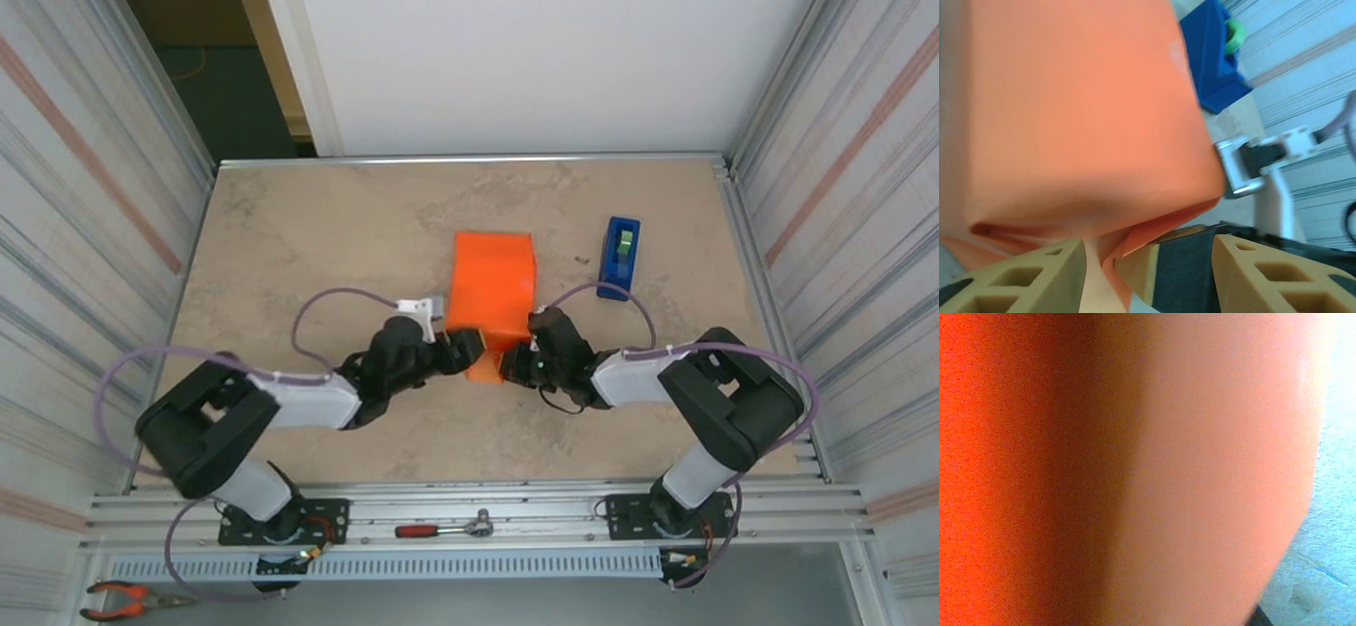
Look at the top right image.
Looking down the gripper's axis, the fingertips are behind the paper at x=1069, y=117 by 0.027 m.
The paper at x=1069, y=117 is positioned to the gripper's left.
Aiming the end effector at the paper at x=1069, y=117 requires, in the camera image, a move up.
